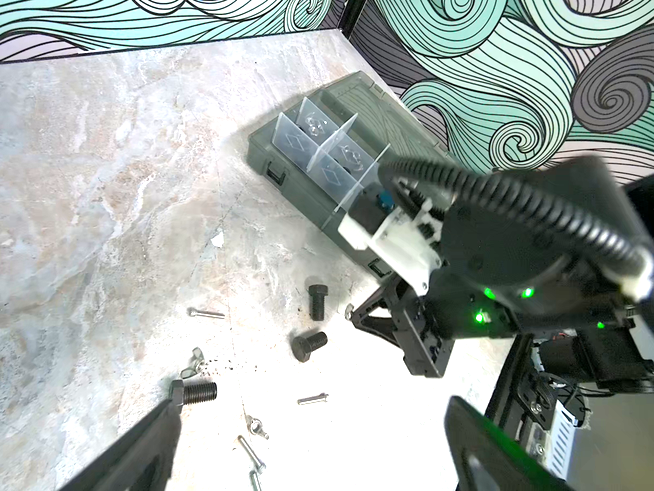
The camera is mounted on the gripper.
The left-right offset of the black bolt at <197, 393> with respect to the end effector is 11 centimeters to the left.
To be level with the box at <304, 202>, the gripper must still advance 32 centimeters.
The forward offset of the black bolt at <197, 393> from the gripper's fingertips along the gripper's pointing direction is 11 centimeters.
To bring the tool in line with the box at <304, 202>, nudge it left.
